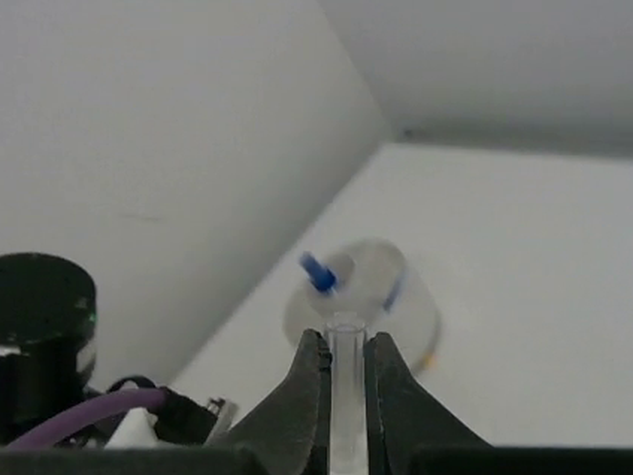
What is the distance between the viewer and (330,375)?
113 millimetres

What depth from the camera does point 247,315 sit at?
2.735ft

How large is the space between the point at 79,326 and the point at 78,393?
3.5cm

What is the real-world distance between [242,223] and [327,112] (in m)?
0.233

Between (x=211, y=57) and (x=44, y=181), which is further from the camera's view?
(x=211, y=57)

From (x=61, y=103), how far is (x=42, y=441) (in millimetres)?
621

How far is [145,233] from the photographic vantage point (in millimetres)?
851

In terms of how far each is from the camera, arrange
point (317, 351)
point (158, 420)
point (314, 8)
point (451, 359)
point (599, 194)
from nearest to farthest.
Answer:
point (317, 351) < point (158, 420) < point (451, 359) < point (599, 194) < point (314, 8)

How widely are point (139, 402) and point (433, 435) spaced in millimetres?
167

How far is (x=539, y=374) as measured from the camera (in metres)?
0.508

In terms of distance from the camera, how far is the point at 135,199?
2.740 ft

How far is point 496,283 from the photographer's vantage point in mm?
615

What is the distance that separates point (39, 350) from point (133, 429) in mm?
54

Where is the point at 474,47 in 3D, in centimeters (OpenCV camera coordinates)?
(21.0, -25.3, 77.4)

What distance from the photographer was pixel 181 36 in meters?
0.828

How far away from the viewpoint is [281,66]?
3.011 ft

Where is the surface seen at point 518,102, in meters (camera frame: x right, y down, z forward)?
(0.278, -0.185, 0.792)

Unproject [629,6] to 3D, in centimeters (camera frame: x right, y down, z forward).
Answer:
(32.2, -23.7, 58.4)

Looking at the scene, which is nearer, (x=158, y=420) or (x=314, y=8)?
(x=158, y=420)

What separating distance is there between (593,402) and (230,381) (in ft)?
1.459

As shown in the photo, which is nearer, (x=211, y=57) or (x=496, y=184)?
(x=496, y=184)

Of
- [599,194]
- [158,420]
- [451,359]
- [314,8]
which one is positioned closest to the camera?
[158,420]

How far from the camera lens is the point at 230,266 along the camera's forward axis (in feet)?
3.062
